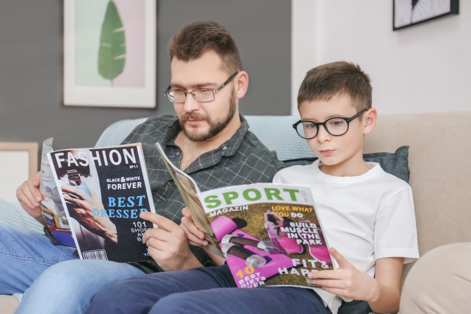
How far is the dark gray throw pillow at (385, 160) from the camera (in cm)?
136.1
